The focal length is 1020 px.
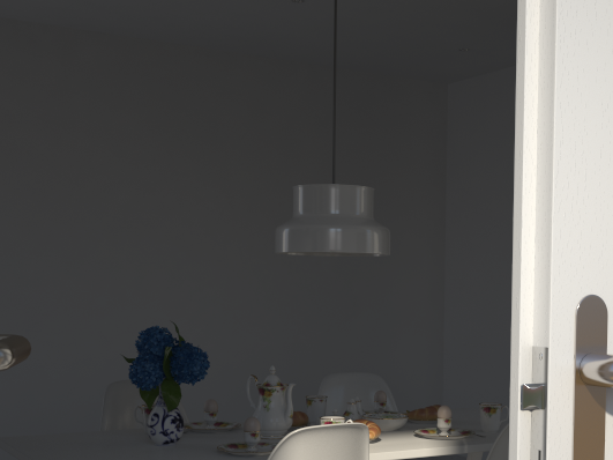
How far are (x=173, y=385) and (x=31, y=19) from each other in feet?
11.2

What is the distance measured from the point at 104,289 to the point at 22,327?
0.50 metres

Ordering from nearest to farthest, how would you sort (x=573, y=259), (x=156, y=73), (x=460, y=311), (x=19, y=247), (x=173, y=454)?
(x=573, y=259)
(x=173, y=454)
(x=19, y=247)
(x=156, y=73)
(x=460, y=311)

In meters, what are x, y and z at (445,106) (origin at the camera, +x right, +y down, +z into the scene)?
(0.97, -0.85, 7.20)

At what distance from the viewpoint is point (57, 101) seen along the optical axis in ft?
19.6

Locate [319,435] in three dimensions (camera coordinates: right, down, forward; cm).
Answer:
(3, 51, 252)

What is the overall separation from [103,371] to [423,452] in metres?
3.37

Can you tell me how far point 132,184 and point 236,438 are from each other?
3.17 m

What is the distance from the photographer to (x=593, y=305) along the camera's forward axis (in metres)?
0.95

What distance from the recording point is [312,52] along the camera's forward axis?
641 cm

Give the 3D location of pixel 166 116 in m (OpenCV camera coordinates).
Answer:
(-0.82, -0.66, 6.26)

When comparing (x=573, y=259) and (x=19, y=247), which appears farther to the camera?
(x=19, y=247)

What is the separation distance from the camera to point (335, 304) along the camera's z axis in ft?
22.1

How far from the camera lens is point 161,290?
6.19m

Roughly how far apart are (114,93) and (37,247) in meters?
1.00

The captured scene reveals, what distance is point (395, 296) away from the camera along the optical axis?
6.95 metres

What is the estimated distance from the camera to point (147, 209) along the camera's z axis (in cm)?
618

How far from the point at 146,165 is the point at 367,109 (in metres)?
1.58

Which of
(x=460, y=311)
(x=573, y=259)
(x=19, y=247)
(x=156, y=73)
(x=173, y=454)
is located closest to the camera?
(x=573, y=259)

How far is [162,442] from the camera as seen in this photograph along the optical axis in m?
3.05

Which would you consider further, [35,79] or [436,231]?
[436,231]

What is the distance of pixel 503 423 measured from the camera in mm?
3579

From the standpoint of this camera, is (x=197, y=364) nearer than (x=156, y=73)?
Yes
